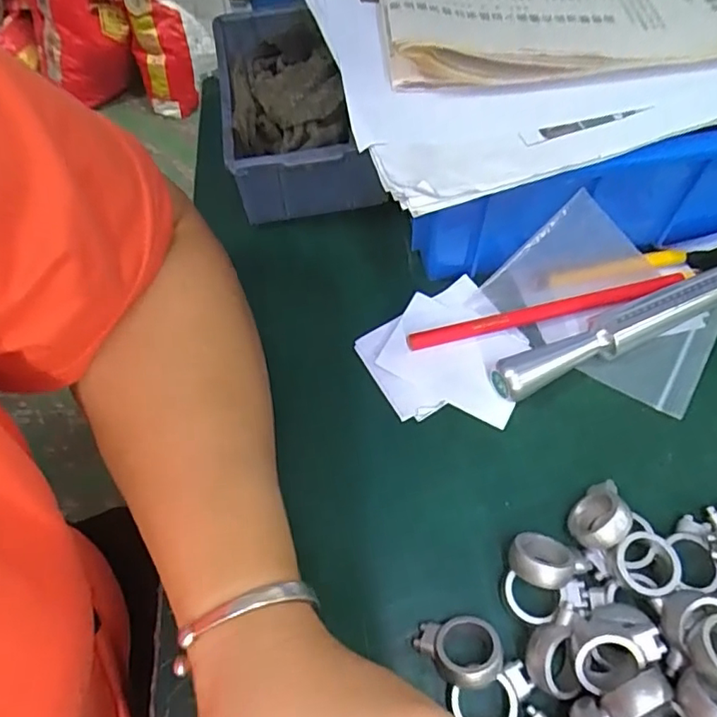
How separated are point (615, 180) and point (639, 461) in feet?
0.445

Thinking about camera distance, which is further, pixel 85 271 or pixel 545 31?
pixel 545 31

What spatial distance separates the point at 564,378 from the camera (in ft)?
0.955

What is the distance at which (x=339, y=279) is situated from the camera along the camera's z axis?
331 mm

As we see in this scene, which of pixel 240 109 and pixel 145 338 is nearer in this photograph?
pixel 145 338

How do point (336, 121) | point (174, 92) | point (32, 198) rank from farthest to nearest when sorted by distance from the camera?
point (174, 92)
point (336, 121)
point (32, 198)

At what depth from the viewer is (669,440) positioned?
27.6 cm

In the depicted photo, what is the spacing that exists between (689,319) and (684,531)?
0.114 meters

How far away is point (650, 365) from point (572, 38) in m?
0.167

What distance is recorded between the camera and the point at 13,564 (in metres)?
0.173

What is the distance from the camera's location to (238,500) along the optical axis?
0.210 m

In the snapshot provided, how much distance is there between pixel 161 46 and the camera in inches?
74.89

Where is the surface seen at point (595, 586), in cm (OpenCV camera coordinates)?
(10.2, 9.7, 24.0)

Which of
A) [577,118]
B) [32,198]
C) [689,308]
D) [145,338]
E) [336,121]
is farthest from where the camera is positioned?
[336,121]

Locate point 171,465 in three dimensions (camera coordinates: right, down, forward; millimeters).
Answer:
(-72, 41, 213)

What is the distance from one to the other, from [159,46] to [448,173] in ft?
6.807

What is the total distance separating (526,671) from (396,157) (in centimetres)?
22.1

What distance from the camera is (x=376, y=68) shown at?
0.885 feet

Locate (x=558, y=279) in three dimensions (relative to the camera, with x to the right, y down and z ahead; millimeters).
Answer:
(112, -44, 313)

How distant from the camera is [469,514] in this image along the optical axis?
0.852ft

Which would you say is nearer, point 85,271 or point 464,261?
point 85,271

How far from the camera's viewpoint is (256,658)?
16.9 cm

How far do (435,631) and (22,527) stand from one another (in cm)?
16.0
